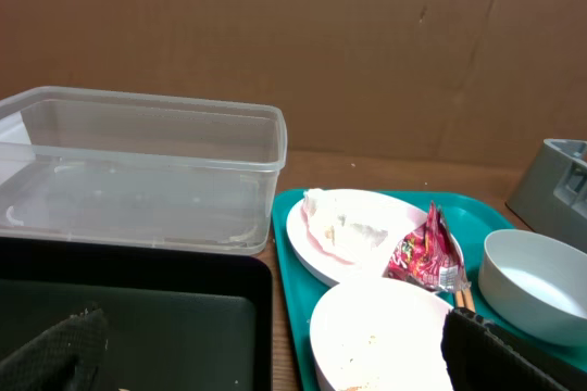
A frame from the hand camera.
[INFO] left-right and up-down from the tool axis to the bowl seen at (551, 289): Right by 0.282 metres, down by 0.170 metres
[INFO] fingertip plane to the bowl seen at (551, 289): 0.209 metres
